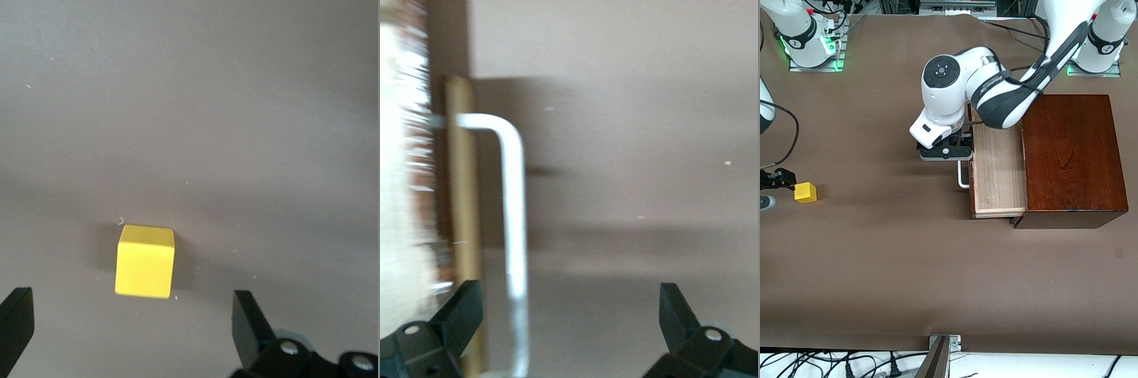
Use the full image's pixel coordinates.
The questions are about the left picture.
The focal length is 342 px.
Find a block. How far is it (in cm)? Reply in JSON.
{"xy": [146, 260], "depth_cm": 29.7}
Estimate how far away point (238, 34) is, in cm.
30.4
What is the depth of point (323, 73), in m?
0.308
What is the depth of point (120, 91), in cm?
31.8
